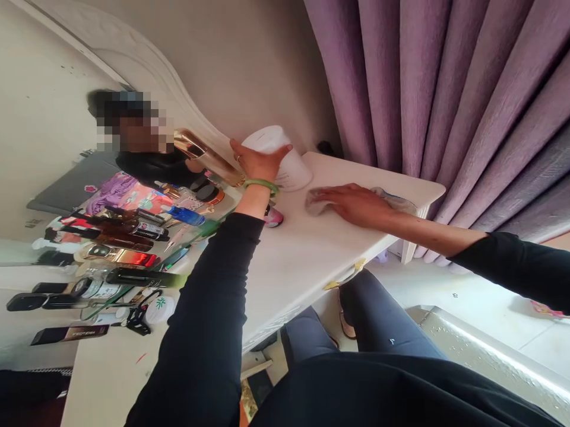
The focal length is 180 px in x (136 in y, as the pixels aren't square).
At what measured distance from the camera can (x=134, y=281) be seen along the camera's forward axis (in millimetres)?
345

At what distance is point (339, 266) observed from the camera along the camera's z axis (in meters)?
0.375

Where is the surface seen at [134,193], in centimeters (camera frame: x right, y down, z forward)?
(-157.8, -27.0, 185.9)

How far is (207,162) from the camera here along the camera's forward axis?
36.2 cm

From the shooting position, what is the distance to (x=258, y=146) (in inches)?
14.49

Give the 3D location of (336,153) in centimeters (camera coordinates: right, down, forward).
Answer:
(16.9, -26.2, 62.4)

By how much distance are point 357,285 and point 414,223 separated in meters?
0.377

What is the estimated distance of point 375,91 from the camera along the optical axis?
314 millimetres

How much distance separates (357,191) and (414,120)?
16.3cm

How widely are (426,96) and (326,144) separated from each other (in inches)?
13.28

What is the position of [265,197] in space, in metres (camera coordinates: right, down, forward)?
(-0.036, -0.036, 0.318)

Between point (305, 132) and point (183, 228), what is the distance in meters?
0.488

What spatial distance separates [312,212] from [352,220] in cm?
9.5

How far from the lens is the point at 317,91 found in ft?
1.678

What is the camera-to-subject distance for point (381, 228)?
307 mm

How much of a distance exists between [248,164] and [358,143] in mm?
289

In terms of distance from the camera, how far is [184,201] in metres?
0.423

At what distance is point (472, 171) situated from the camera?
30.6cm
